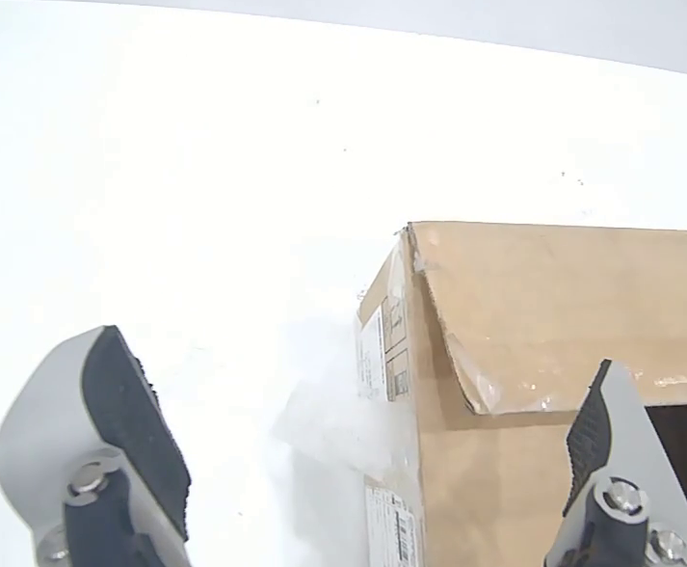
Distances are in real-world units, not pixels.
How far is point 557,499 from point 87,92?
471 millimetres

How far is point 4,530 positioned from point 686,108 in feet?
2.544

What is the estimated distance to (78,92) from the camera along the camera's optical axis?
418mm

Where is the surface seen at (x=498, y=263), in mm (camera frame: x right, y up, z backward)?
(81, 10, -241)

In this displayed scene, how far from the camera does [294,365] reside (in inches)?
14.76

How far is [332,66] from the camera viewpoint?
0.467 meters

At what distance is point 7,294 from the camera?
357 mm

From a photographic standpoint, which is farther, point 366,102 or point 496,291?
point 366,102

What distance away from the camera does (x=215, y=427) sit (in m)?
0.350

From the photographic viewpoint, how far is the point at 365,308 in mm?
347

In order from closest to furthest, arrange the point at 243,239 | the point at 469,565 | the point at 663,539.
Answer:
the point at 663,539 < the point at 469,565 < the point at 243,239

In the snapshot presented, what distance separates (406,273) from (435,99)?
30.0cm

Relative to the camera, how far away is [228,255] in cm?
39.5

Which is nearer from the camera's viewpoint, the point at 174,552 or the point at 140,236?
the point at 174,552

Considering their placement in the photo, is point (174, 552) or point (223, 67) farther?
point (223, 67)

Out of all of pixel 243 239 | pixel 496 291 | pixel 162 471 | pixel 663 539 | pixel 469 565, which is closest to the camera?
pixel 663 539

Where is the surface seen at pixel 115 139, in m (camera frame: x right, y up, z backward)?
(-0.193, 0.121, -0.410)

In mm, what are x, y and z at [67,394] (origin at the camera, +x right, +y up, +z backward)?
(-52, -21, -86)

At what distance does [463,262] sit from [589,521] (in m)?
0.172

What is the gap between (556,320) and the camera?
0.767 feet

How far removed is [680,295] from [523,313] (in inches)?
4.03

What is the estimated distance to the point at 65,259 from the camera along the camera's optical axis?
0.372 metres

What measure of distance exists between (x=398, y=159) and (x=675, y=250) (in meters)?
0.252
